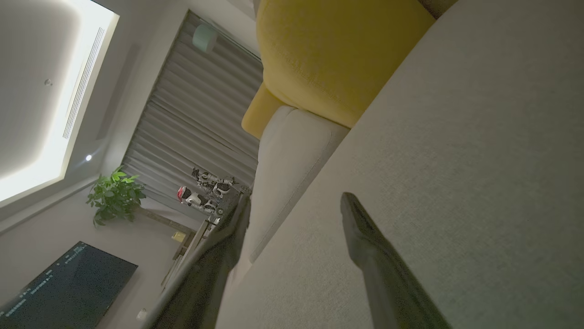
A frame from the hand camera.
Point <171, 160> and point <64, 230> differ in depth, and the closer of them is point <64, 230>.
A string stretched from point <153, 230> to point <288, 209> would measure 3.4 metres.
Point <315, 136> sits 0.8 metres from the camera.
